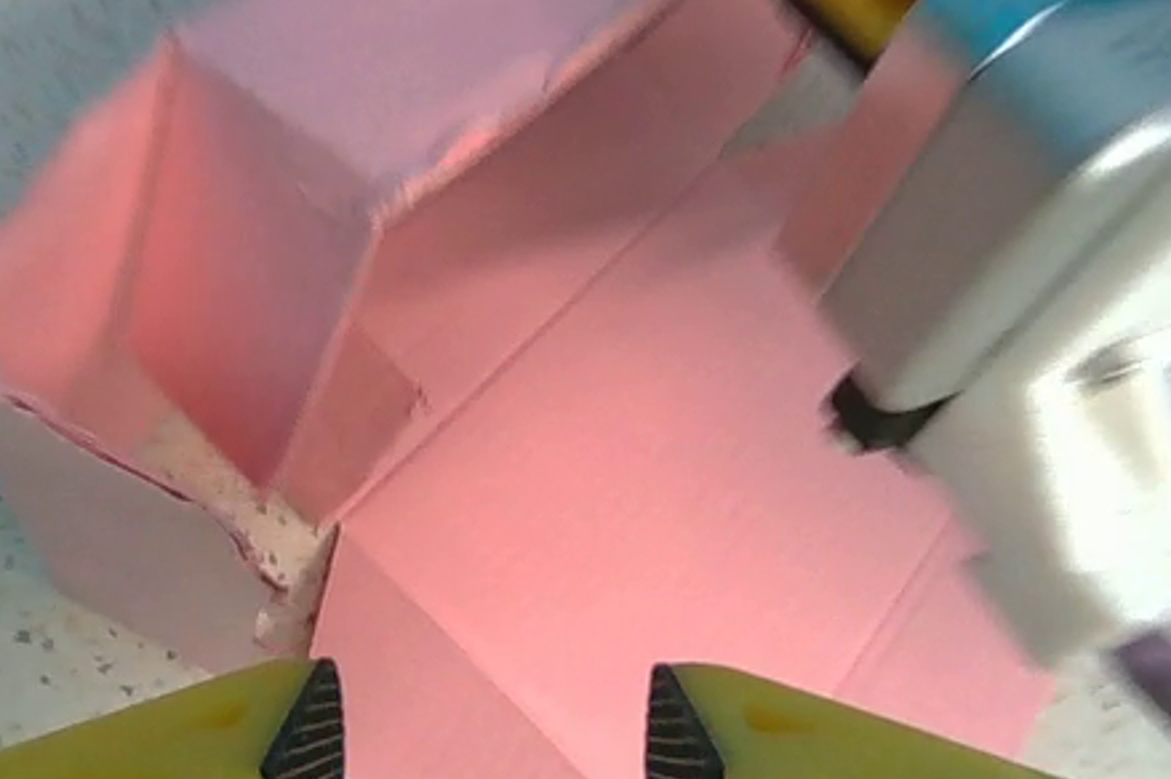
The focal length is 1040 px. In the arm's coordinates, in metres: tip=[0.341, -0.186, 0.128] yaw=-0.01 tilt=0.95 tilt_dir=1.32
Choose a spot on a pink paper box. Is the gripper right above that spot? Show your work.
Pink paper box: at (406, 276)
Spot straight below the gripper: (306, 770)
Error right in the picture: about 0.013 m
Error up in the picture: about 0.102 m
Picture right, in the arm's axes = (cos(yaw), sin(yaw)) = (cos(-0.01), sin(-0.01)) = (1.000, -0.010)
Picture up, in the arm's axes = (-sin(yaw), cos(yaw)) = (0.010, 1.000)
Move = error right * picture right + error up * picture up = 0.013 * (1.000, -0.010) + 0.102 * (0.010, 1.000) = (0.014, 0.102) m
New position = tip + move = (0.341, -0.186) + (0.014, 0.102) = (0.355, -0.084) m
Distance to move = sqrt(0.014^2 + 0.102^2) = 0.103 m
Lined up (within 0.02 m)? 0.103 >= 0.02, so no
